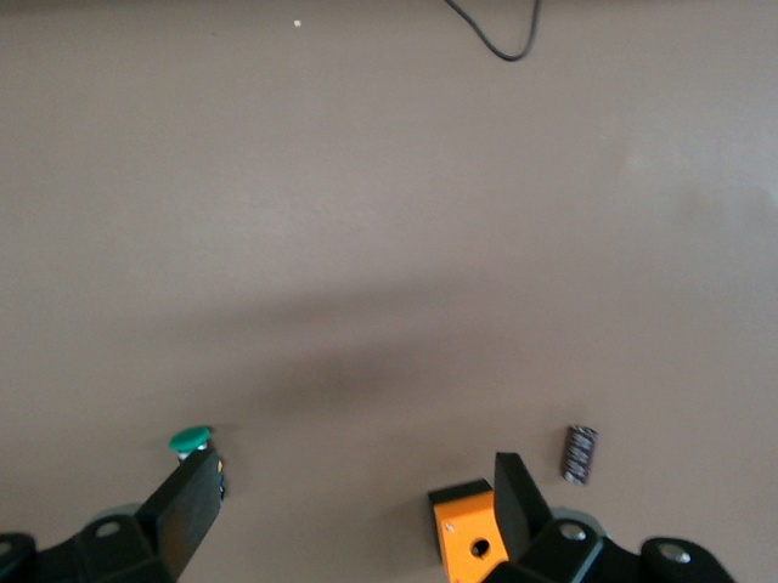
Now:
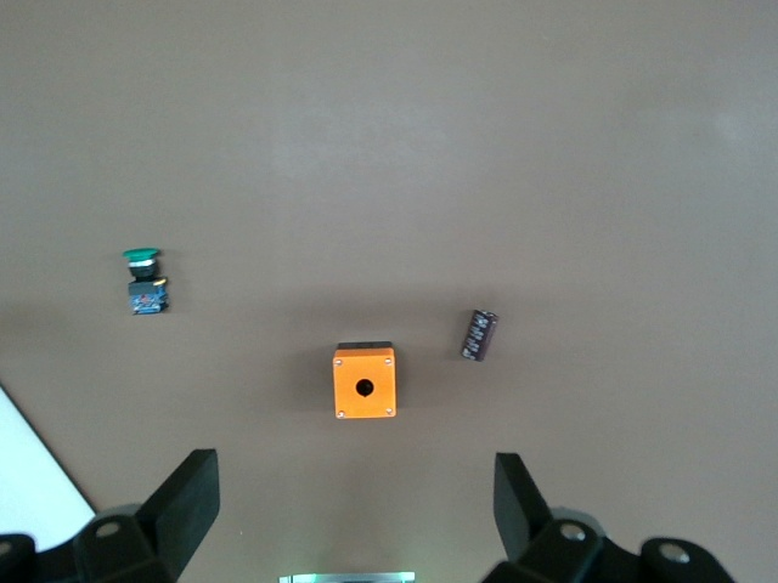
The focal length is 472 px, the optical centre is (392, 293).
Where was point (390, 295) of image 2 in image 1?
[478, 429]
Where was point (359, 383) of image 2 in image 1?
[473, 545]
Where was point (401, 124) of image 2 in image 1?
[470, 244]
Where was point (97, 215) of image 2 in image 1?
[128, 399]
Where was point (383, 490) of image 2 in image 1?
out of view
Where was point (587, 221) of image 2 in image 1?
[667, 314]
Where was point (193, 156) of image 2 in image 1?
[240, 312]
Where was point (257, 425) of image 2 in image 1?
out of view
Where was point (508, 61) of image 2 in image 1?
[570, 165]
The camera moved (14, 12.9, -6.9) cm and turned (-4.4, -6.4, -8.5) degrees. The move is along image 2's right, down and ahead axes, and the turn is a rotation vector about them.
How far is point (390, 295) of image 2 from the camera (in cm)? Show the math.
In image 1: (478, 429)
Lens distortion: small
Without the rotation = (478, 429) rotated by (4.4, 6.4, 8.5) degrees = (513, 409)
Disparity in x = 513 - 390 = 123 px
Pixels from centre = 513 - 392 = 121 px
Depth = (focal length * move right - pixels from centre * move ahead) / disparity = (472 * 14 - 121 * (-6.9)) / 123 = (6608 - (-834.9)) / 123 = 7442.9 / 123 = 60.5 cm
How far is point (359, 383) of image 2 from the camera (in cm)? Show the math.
In image 1: (473, 545)
Lens distortion: small
Without the rotation = (473, 545) rotated by (4.4, 6.4, 8.5) degrees = (489, 518)
Disparity in y = 518 - 383 = 135 px
Pixels from centre = 518 - 293 = 225 px
Depth = (focal length * move down - pixels from centre * move ahead) / disparity = (472 * 12.9 - 225 * (-6.9)) / 135 = (6088.8 - (-1552.5)) / 135 = 7641.3 / 135 = 56.6 cm
